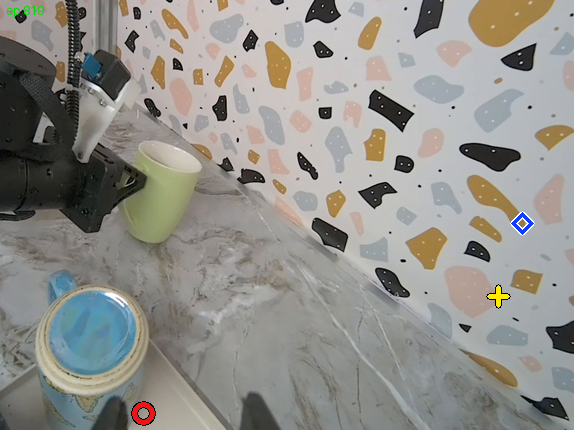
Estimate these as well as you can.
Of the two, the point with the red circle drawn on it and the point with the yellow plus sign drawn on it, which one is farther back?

The point with the yellow plus sign drawn on it

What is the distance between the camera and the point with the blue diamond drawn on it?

494 mm

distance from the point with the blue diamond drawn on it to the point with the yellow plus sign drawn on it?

90 mm

